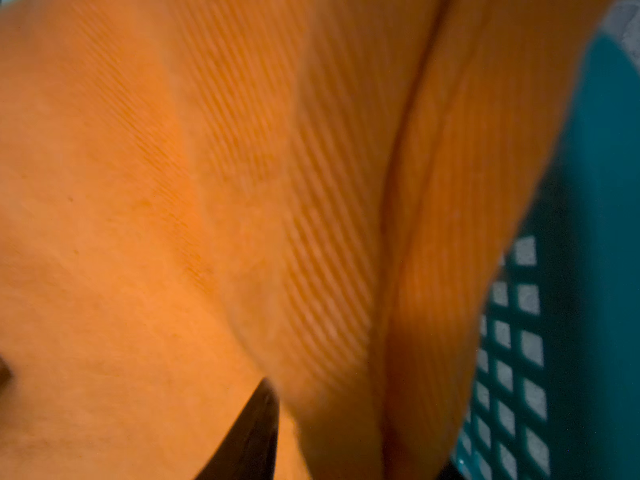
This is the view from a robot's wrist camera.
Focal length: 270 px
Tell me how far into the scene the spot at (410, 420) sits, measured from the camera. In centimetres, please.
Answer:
7.4 cm
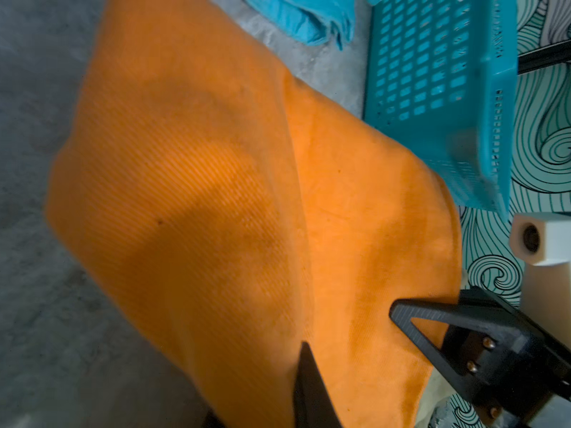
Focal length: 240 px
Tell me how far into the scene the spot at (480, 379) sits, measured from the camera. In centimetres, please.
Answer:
18.4 cm
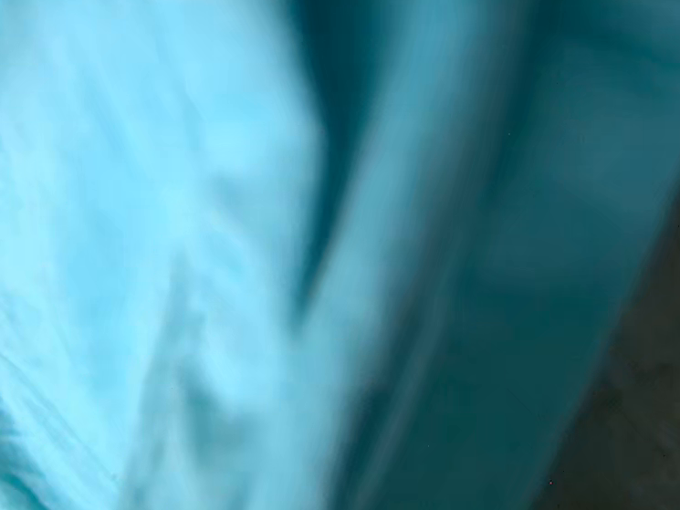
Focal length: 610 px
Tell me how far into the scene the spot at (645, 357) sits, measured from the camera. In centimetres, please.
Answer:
8.1 cm
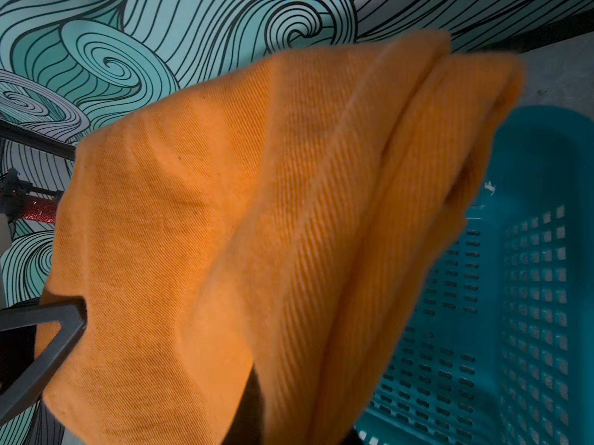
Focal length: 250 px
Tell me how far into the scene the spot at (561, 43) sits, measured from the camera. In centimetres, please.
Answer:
22.6 cm
